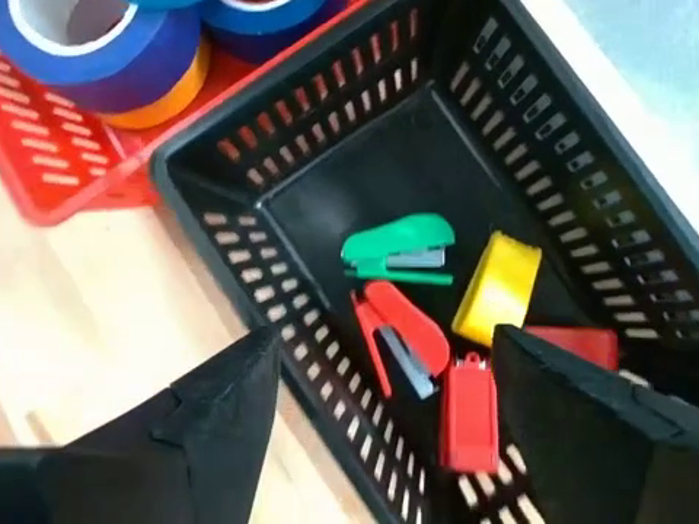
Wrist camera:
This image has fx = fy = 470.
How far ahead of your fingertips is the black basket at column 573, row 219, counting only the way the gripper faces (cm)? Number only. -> 5.6
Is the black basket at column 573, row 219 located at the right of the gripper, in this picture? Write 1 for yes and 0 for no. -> 1
